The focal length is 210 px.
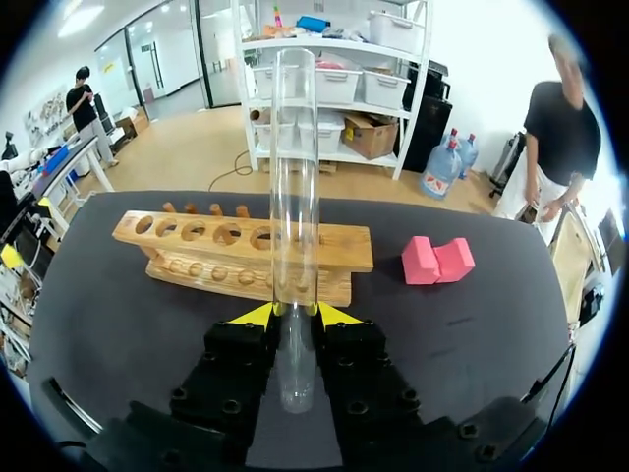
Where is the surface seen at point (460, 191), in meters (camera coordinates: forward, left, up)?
(1.491, -1.468, 0.349)

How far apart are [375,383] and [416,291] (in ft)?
0.609

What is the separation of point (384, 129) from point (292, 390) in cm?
150.7

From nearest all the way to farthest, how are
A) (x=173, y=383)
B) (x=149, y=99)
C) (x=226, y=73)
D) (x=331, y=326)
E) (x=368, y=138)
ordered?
1. (x=331, y=326)
2. (x=173, y=383)
3. (x=368, y=138)
4. (x=226, y=73)
5. (x=149, y=99)

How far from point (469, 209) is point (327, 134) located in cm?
135.5

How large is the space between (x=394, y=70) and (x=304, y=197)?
184.1 centimetres

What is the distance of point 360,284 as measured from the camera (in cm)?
21.1

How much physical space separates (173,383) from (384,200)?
4.881 feet

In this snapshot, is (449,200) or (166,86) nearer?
(449,200)

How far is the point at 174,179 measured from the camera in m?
1.642

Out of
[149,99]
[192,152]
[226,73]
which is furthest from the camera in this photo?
[149,99]

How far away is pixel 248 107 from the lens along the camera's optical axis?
3.856 ft

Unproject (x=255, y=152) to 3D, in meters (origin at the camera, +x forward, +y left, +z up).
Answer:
(1.484, 0.356, 0.579)

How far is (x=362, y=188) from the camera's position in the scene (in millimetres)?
1459

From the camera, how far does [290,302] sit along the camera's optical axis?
0.092 meters

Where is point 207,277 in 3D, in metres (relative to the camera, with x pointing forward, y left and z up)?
(0.199, 0.099, -0.051)

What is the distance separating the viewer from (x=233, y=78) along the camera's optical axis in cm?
251.7

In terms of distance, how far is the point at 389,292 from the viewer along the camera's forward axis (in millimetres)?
204

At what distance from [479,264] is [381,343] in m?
0.276

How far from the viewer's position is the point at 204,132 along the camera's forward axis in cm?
220.5

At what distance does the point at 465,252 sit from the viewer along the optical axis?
0.187 m

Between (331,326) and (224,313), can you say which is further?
(224,313)
